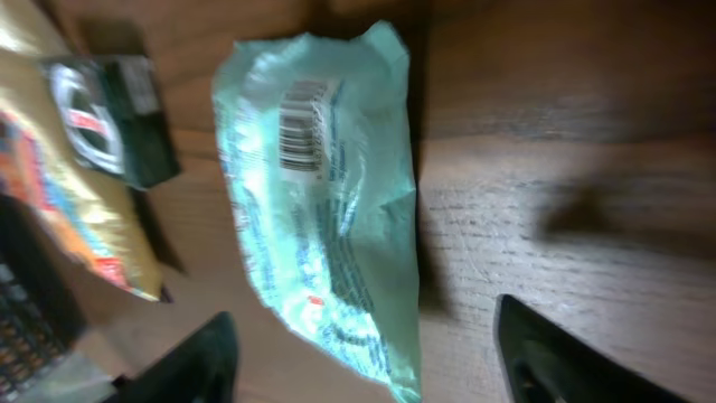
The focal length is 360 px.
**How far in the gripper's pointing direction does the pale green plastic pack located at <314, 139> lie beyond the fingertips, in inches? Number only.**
0.6

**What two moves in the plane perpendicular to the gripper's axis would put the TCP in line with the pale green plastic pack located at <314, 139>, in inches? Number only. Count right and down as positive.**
-0.4, -1.9

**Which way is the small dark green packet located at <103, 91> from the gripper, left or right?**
left

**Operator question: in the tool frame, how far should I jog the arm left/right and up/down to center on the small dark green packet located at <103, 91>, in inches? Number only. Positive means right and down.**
-4.4, -1.9

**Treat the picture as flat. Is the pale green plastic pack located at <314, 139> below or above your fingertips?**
above

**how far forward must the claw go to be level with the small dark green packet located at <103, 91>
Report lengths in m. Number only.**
0.094

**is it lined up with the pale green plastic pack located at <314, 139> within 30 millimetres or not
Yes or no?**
no

